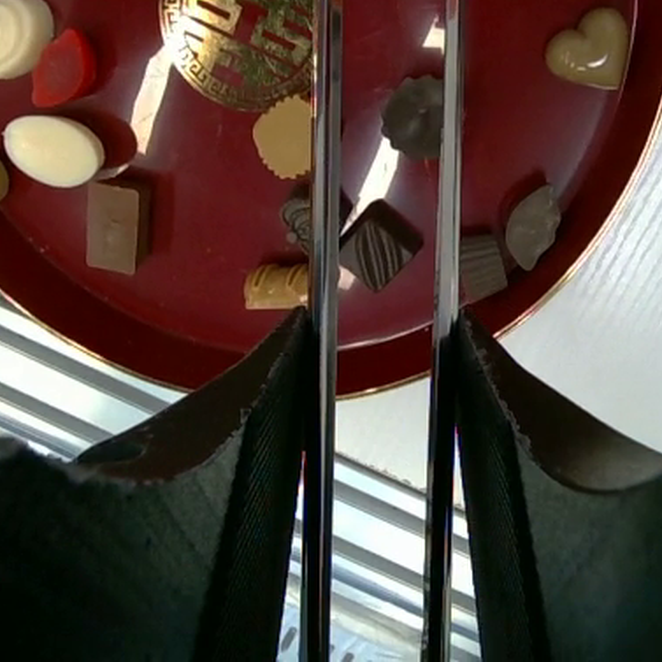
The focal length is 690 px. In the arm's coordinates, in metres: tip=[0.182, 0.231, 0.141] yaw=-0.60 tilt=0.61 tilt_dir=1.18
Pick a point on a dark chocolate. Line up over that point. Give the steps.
Dark chocolate: at (413, 115)
Going straight down, the gripper lands at: (432, 199)
Offset right in the image ~ -0.007 m
Offset up in the image ~ 0.034 m
Image right, in the arm's axes = (cos(yaw), sin(yaw)) = (cos(-0.60), sin(-0.60)) = (0.825, -0.565)
Image up, in the arm's axes = (-sin(yaw), cos(yaw)) = (0.565, 0.825)
Move = offset right * image right + offset up * image up = -0.007 * (0.825, -0.565) + 0.034 * (0.565, 0.825) = (0.013, 0.032) m
Target = tip + move = (0.182, 0.231) + (0.013, 0.032) = (0.195, 0.263) m
Distance to move = sqrt(0.013**2 + 0.032**2) = 0.035 m
Lined up already (within 0.02 m)? 0.035 >= 0.02, so no
